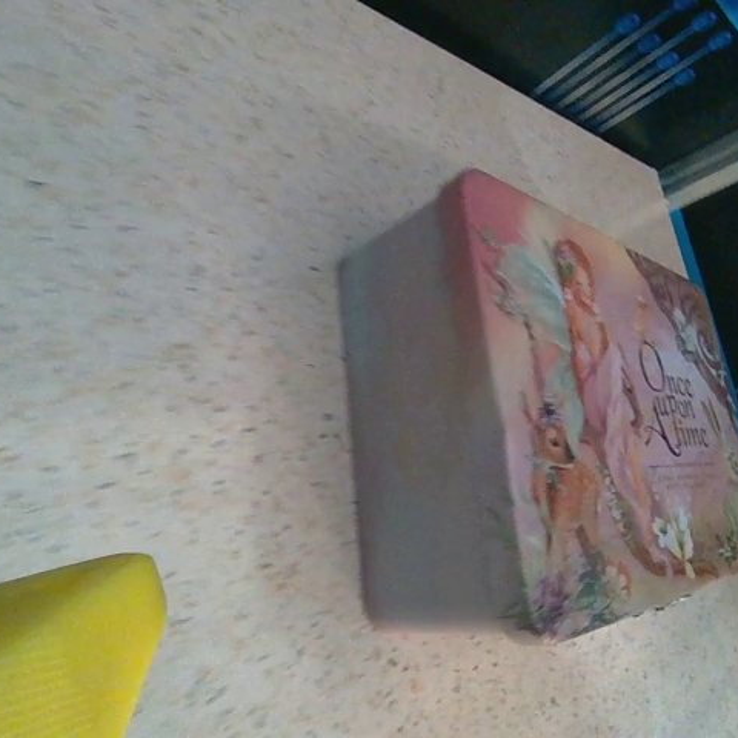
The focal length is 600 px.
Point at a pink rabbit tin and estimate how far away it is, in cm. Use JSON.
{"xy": [555, 483], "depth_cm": 21.7}
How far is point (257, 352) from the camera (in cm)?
24.3
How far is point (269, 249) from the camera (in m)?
0.261
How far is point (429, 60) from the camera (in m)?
0.399
